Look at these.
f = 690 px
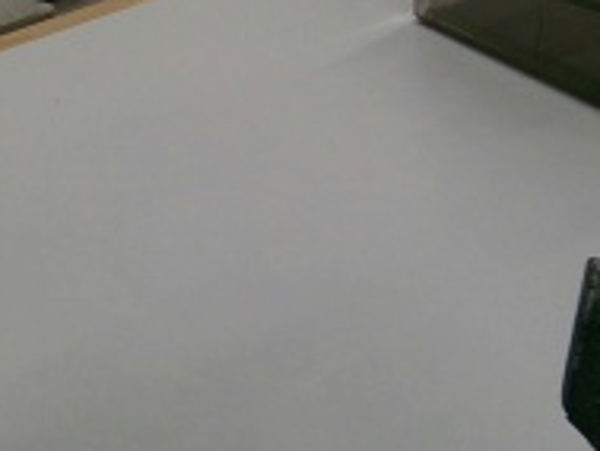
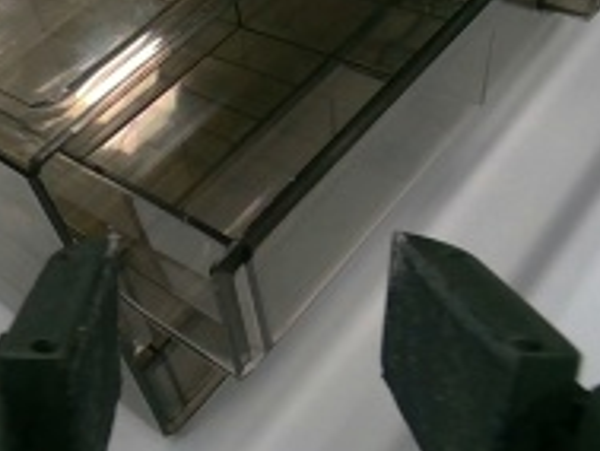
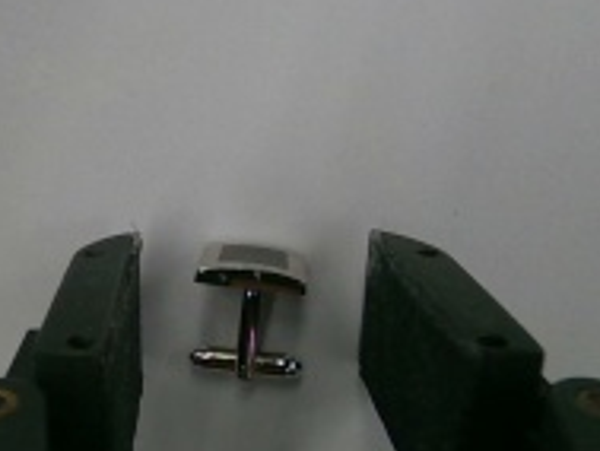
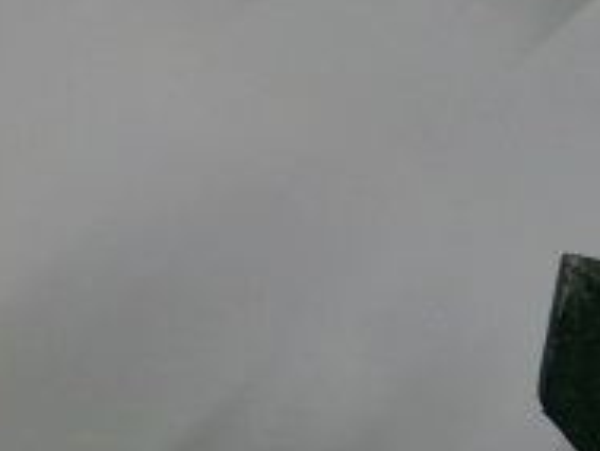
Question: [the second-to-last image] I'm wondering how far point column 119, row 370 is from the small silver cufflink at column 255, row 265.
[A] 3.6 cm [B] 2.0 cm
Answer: A

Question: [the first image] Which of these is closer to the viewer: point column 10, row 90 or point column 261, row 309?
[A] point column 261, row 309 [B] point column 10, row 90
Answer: A

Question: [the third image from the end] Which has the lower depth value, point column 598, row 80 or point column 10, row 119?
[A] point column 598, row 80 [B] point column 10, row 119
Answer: B

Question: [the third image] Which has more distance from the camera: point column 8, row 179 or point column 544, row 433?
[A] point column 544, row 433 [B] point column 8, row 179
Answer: B

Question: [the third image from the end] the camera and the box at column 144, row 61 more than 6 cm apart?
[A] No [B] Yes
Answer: B

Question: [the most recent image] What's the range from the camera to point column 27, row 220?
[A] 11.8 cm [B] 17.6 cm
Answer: B

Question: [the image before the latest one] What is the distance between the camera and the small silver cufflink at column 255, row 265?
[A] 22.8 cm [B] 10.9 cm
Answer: B

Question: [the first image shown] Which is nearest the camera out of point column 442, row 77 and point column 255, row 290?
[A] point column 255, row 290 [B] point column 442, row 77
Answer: A

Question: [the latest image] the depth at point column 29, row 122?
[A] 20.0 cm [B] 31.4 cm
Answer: A

